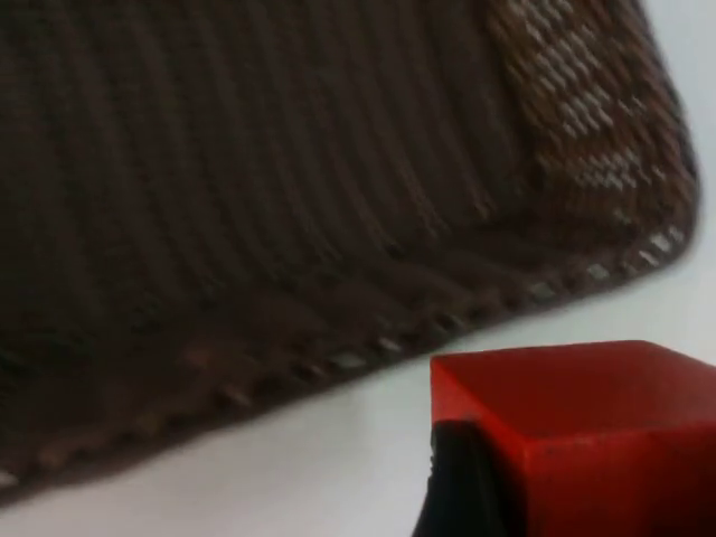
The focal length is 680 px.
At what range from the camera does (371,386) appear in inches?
10.28

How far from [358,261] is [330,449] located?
0.070 m

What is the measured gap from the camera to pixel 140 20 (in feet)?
0.802

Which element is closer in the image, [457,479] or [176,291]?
[457,479]

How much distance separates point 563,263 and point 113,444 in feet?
0.487

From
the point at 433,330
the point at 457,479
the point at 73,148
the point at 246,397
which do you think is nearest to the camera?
the point at 457,479

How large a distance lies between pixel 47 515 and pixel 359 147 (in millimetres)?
166

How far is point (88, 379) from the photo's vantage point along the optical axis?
0.206 meters

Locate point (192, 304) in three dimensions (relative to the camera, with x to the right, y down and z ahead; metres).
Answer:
(-0.058, 0.008, 0.235)

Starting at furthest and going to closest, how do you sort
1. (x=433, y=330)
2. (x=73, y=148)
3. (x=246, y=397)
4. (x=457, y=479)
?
(x=73, y=148), (x=433, y=330), (x=246, y=397), (x=457, y=479)

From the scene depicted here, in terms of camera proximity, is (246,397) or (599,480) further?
(246,397)

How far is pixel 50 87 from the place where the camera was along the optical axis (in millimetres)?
232

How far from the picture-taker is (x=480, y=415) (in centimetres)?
11.5

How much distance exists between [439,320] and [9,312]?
5.30 inches

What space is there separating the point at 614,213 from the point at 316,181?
109mm

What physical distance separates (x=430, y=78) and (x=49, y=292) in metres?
0.161

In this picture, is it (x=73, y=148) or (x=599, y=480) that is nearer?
(x=599, y=480)

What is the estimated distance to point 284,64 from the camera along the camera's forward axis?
25.8 centimetres

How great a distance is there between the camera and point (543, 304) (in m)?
0.222

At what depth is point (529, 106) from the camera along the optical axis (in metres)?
0.279

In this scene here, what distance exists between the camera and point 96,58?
0.238 m

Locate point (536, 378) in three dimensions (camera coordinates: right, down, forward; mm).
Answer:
(32, 18, 127)

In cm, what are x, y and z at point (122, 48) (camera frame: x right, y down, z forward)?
(-8.3, -8.1, 24.1)
